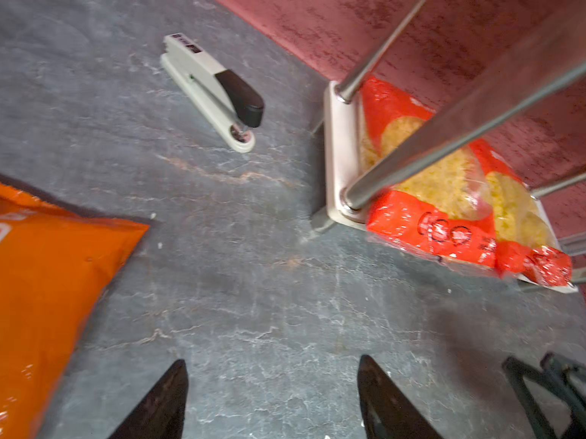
Which edge of the stapler, left or right as the camera sees it, should a person grab to hold it at the end farthest from the gripper?

left

If I widen the canvas only on the side opposite where the stapler lies relative to the gripper, do I extend the right or left edge?

right

